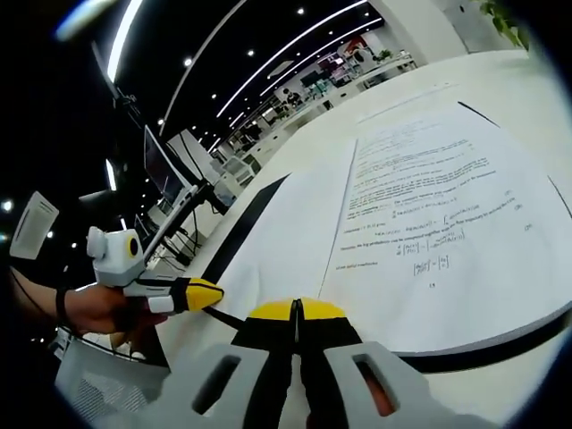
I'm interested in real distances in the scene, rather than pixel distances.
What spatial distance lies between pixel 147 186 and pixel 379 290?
248.56 inches

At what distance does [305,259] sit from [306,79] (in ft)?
19.69

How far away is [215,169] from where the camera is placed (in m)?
3.54

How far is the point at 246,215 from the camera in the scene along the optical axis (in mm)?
406

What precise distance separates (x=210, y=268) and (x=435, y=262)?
0.34 m

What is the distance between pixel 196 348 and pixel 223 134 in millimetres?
5947

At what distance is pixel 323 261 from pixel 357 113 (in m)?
0.50

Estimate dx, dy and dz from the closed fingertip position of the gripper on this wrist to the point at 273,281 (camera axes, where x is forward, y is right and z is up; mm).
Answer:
(40, -21, 4)

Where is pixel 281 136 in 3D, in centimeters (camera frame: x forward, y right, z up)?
(247.3, -16.6, 115.7)

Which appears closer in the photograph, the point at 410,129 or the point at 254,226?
the point at 410,129

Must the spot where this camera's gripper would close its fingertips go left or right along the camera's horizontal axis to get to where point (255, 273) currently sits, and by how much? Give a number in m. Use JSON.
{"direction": "left", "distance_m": 0.046}

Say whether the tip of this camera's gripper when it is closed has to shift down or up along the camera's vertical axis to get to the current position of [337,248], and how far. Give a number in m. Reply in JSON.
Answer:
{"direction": "up", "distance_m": 0.039}

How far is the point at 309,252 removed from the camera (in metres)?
0.16

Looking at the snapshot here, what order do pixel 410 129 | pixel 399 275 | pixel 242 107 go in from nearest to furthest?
pixel 399 275
pixel 410 129
pixel 242 107

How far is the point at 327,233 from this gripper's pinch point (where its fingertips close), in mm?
68

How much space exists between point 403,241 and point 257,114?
5905 mm

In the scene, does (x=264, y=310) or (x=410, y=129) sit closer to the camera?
(x=264, y=310)

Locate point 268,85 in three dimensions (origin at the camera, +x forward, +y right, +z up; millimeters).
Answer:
(4785, -758, 4151)

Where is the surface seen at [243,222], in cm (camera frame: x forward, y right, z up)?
(38.4, -10.3, -0.7)

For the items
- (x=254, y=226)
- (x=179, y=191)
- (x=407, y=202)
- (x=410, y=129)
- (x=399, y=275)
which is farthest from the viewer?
(x=179, y=191)

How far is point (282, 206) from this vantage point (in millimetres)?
295

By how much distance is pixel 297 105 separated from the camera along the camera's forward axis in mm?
4775

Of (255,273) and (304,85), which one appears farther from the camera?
(304,85)

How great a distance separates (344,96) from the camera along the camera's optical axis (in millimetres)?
1852

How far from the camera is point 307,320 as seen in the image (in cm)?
8.0

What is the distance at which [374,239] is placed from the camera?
0.12 meters

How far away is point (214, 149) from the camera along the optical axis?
5.07 meters
